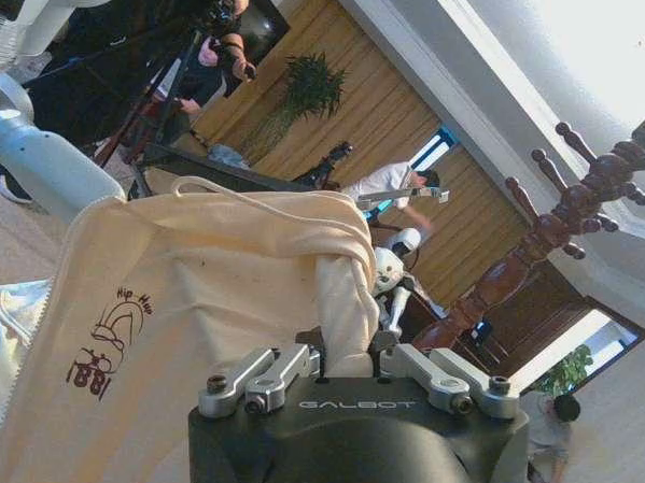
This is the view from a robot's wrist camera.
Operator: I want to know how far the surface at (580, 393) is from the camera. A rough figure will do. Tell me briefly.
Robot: Around 13 ft.
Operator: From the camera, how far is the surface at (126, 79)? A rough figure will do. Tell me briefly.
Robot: Somewhere near 6 ft.
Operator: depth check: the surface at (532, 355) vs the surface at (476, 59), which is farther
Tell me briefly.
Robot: The surface at (532, 355) is further away.
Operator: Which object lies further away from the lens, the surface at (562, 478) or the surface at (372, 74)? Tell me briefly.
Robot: The surface at (372, 74), by depth.
